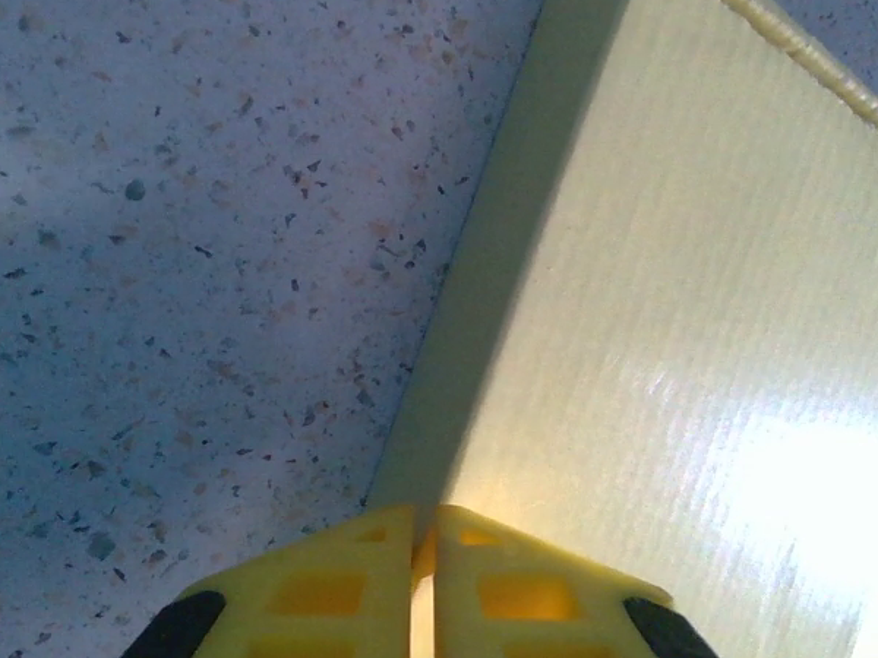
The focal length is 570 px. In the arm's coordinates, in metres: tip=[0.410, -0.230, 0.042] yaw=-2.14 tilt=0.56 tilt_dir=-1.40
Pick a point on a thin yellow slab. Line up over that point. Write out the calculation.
Thin yellow slab: at (646, 388)
Where the gripper would land: (369, 483)
Offset right in the image ≈ 0.053 m
Offset up in the image ≈ 0.019 m
Image right, in the arm's axes = (cos(yaw), sin(yaw)) = (cos(-2.14), sin(-2.14)) = (-0.539, -0.842)
Image up, in the arm's axes = (-sin(yaw), cos(yaw)) = (0.842, -0.539)
Move = offset right × image right + offset up × image up = 0.053 × (-0.539, -0.842) + 0.019 × (0.842, -0.539) = (-0.013, -0.055) m
Target = tip + move = (0.410, -0.230) + (-0.013, -0.055) = (0.397, -0.285) m
Distance to move = √((-0.013)² + (-0.055)²) = 0.057 m
Lined up already (within 0.02 m)? 0.057 ≥ 0.02, so no
